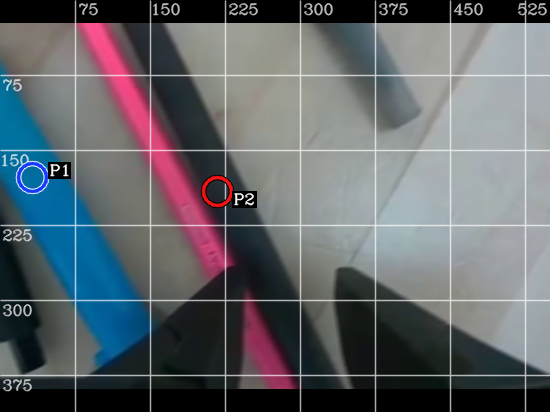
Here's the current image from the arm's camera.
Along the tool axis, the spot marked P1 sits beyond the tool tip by 7 millimetres.
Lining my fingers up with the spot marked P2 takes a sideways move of 18 millimetres to the left.
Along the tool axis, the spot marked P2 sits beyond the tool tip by 11 millimetres.
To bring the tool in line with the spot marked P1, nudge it left.
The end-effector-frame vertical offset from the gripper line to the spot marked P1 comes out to 25 millimetres up.
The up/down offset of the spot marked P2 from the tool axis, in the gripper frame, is 20 millimetres up.
